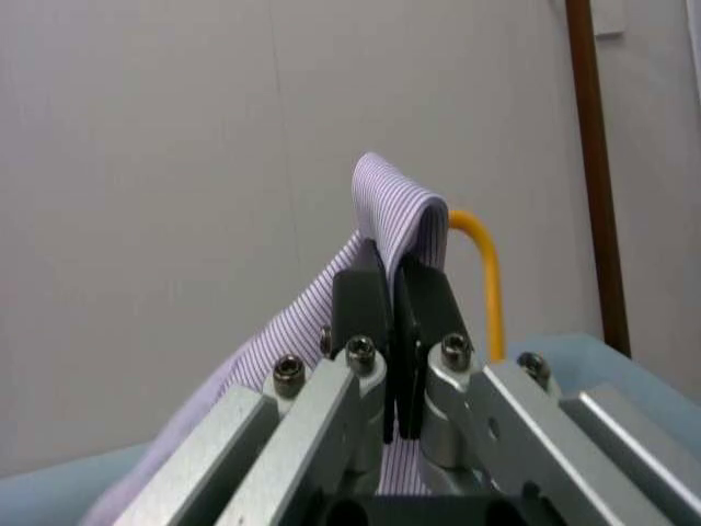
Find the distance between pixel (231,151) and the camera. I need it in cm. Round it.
74
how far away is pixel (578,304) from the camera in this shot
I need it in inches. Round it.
34
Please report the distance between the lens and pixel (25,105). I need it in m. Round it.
0.68
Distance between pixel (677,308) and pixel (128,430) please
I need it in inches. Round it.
52
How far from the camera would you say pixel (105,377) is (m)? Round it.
0.66
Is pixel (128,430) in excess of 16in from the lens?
yes
